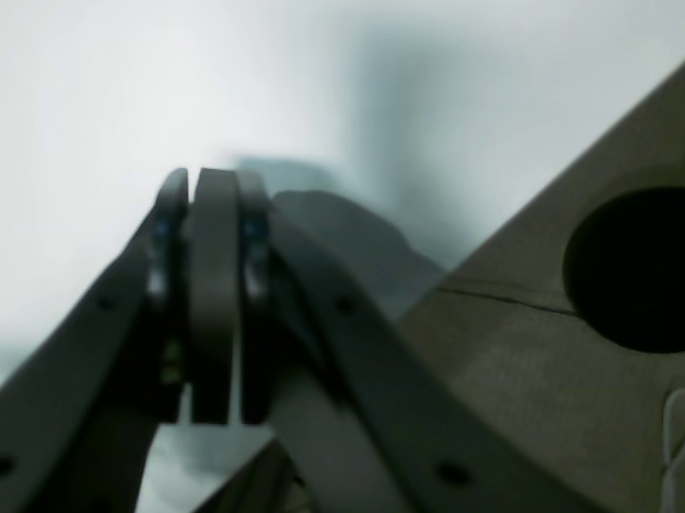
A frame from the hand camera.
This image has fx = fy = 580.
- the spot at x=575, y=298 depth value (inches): 34
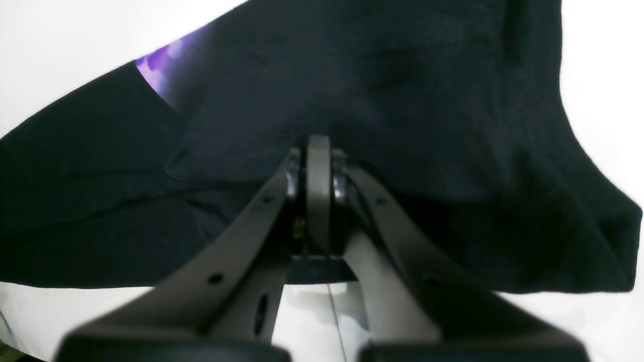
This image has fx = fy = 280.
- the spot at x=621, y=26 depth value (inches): 5
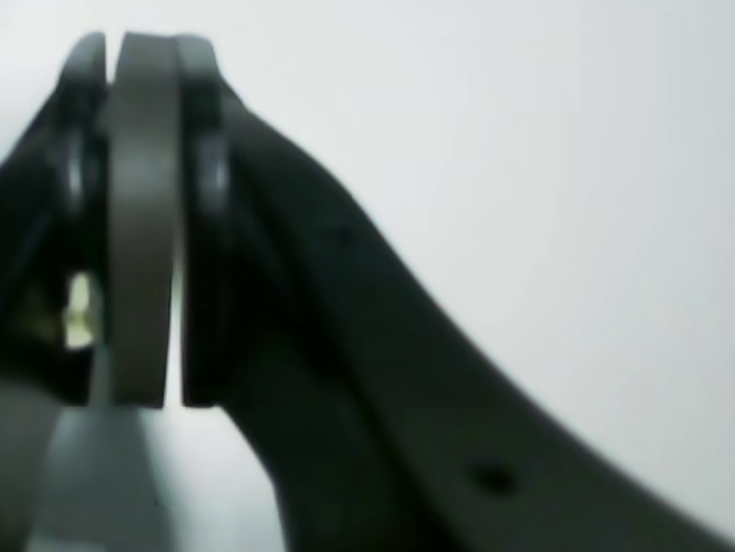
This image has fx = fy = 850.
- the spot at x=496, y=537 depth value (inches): 2
